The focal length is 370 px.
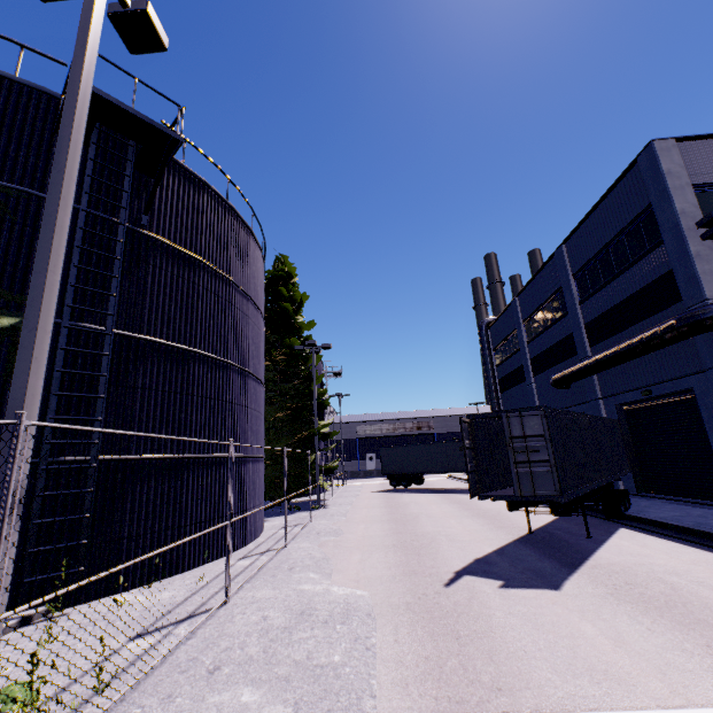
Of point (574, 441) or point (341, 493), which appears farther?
point (341, 493)

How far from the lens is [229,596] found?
723 cm

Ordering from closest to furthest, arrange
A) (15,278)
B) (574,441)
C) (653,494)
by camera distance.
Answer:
(15,278)
(574,441)
(653,494)

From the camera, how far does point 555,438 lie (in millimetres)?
9981

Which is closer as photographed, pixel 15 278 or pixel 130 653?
pixel 130 653

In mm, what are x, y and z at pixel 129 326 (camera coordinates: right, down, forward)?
(-5951, -771, 9549)

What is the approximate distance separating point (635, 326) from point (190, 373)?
65.7ft

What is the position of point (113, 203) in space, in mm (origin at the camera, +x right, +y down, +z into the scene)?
(-6376, -3988, 9580)

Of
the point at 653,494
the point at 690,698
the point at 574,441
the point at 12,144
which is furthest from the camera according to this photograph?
the point at 653,494

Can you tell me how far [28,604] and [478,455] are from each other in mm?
10145

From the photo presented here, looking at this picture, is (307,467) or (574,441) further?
(307,467)

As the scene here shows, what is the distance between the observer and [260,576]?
8.76 meters

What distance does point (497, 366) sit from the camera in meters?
37.5

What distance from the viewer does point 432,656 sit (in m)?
5.07

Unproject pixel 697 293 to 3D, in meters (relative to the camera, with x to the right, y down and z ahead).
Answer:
(13.22, -2.44, 14.43)

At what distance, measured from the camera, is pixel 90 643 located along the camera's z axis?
19.0 feet

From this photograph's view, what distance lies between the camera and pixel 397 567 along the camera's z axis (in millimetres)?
9255

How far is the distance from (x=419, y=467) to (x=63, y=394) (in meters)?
26.5

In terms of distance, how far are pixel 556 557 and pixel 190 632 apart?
336 inches

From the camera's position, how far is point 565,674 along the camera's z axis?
450 cm

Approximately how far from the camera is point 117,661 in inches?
203

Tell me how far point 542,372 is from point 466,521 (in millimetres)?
17118

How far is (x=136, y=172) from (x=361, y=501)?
71.2 ft
